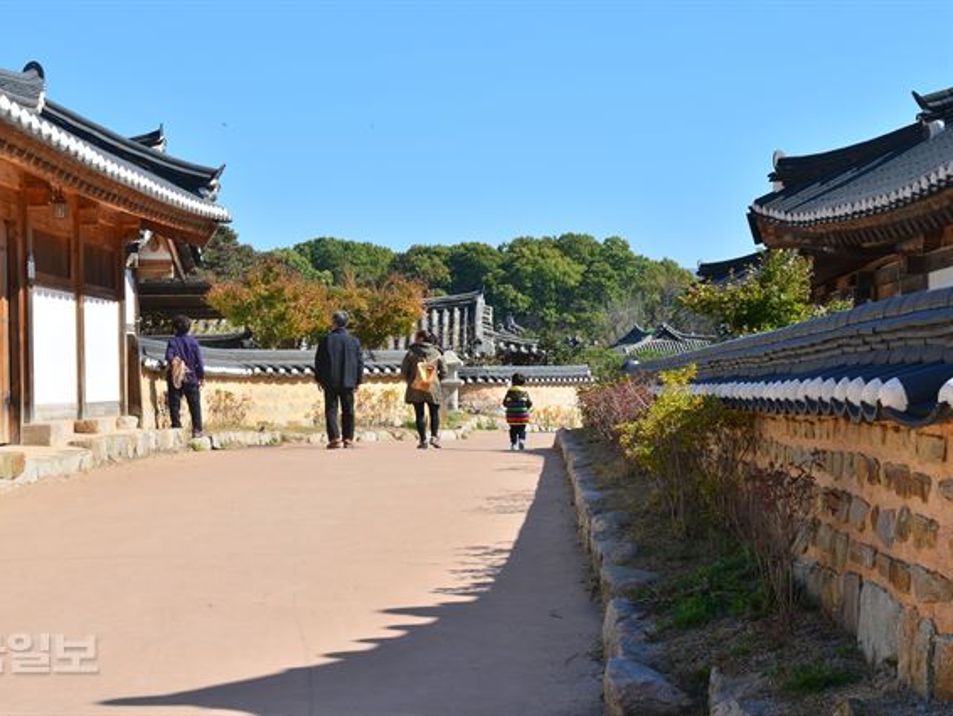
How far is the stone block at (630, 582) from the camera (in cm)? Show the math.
Opposite edges: (599, 576), (654, 578)
Physical span: about 29.6 cm
Span in pixels = sqrt((654 - 599)^2 + (578 - 576)^2) = 55 px
Focal length: about 1190 px
Distance = focal length * physical span / span in pixels = 1190 * 29.6 / 55 = 640.4 cm
